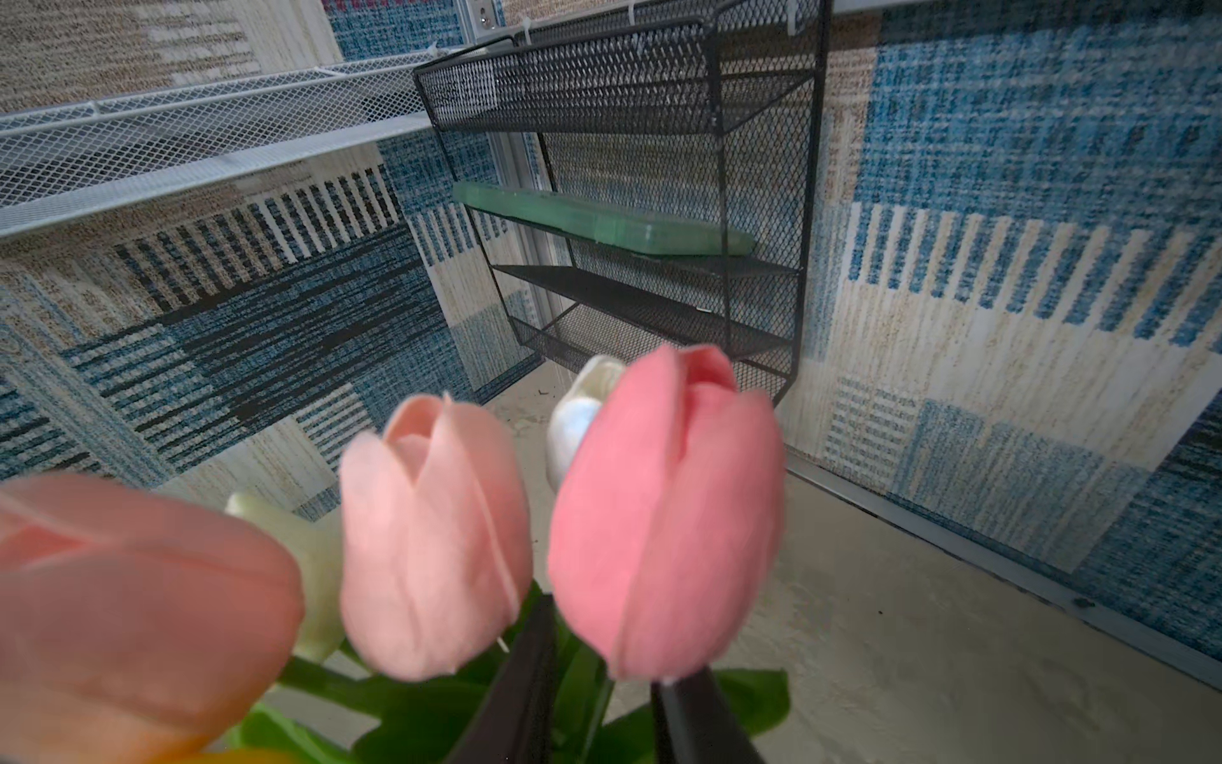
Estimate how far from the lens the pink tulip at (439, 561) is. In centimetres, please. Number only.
7
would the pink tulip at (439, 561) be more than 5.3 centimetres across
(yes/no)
No.
